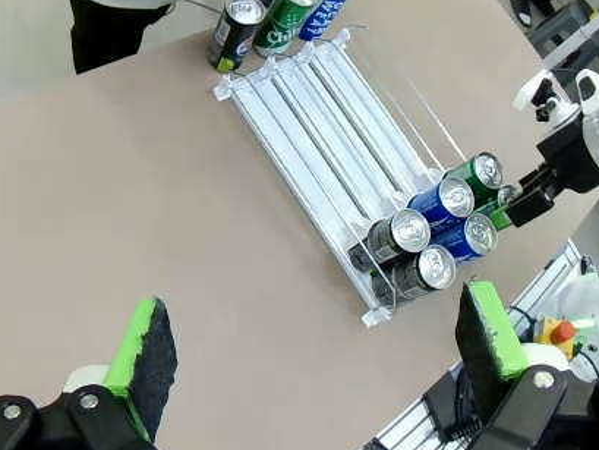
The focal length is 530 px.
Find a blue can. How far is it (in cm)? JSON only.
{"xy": [445, 205], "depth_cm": 59.7}
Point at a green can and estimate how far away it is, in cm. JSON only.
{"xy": [482, 170], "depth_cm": 64.3}
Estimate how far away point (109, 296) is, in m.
0.57
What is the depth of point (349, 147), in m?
0.75
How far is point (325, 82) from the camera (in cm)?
78.8
